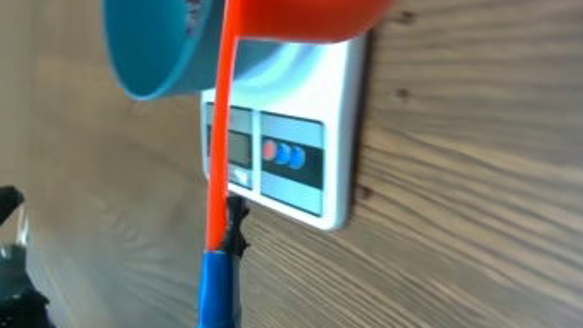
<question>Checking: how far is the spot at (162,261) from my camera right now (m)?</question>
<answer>I'd estimate 0.536 m.</answer>
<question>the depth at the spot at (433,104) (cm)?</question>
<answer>The spot at (433,104) sits about 28.2 cm away.</answer>
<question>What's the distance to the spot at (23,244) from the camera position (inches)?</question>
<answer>I'd say 42.7 in.</answer>
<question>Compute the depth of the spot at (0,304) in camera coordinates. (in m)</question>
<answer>The camera is 0.313 m from the spot at (0,304).</answer>
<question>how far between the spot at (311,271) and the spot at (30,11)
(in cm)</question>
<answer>Close to 85.6 cm.</answer>
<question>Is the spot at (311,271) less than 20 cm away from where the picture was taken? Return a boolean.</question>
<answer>False</answer>
